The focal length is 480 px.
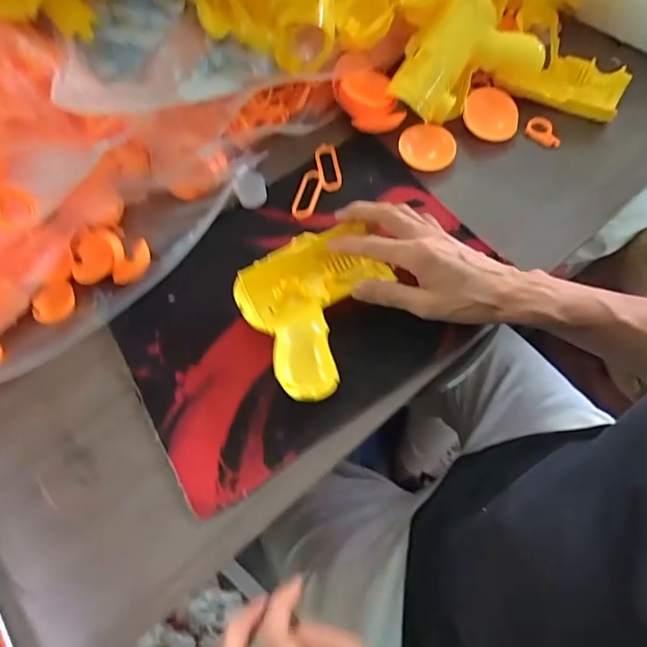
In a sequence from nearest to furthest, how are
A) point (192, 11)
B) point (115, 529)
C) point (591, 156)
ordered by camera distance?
point (115, 529) < point (192, 11) < point (591, 156)

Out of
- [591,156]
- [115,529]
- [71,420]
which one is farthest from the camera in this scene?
[591,156]

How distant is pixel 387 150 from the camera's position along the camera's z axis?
476 mm

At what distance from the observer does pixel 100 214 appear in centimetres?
43.3

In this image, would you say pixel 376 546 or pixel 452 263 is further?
pixel 376 546

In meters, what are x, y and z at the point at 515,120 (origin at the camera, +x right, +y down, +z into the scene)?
(0.190, -0.201, 0.474)

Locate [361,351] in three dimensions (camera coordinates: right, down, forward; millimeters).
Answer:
(32, 24, 408)

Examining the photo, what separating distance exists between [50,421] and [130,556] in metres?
0.128

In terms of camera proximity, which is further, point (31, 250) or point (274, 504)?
point (31, 250)

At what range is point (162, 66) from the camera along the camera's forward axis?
421 millimetres

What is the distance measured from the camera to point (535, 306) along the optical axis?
34.4 cm

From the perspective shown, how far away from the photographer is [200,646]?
496mm

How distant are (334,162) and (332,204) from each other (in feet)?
0.155

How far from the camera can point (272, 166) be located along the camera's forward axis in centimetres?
47.4

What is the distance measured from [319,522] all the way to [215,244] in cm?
30.8

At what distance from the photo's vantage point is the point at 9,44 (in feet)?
1.218

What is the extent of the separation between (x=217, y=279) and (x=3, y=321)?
7.21 inches

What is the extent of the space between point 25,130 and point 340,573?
47.0 cm

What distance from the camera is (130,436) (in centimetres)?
37.2

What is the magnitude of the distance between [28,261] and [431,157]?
1.210ft

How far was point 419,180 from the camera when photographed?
1.504 ft

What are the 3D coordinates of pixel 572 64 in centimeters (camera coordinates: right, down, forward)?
(25.7, -26.6, 49.2)

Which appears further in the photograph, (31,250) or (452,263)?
(31,250)
